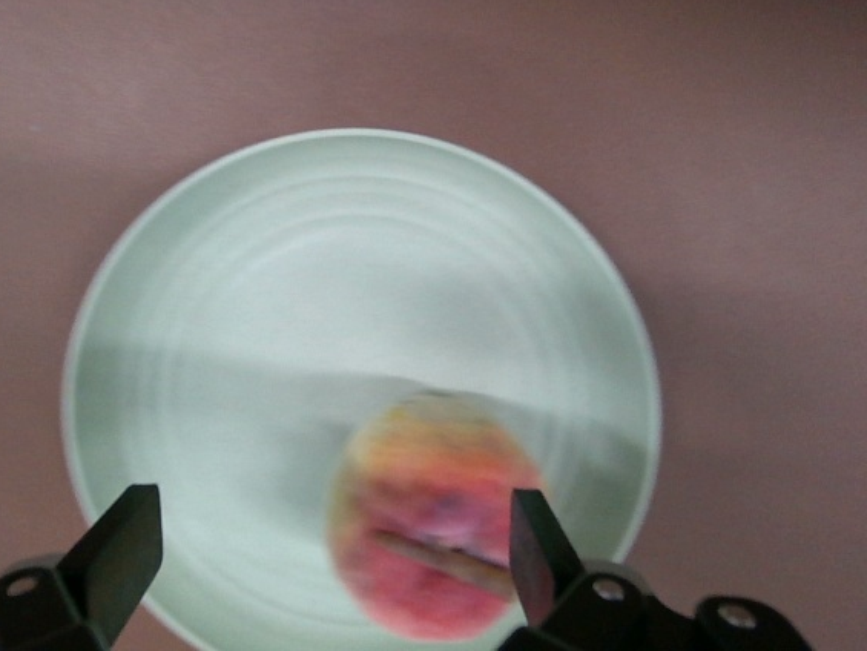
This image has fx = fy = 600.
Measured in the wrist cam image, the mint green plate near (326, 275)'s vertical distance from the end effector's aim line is 54 mm up.
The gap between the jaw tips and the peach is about 75 mm.
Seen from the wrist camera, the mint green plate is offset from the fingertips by 10 mm left.
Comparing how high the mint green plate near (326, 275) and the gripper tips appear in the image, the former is higher.
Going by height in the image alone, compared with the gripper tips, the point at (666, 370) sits higher.
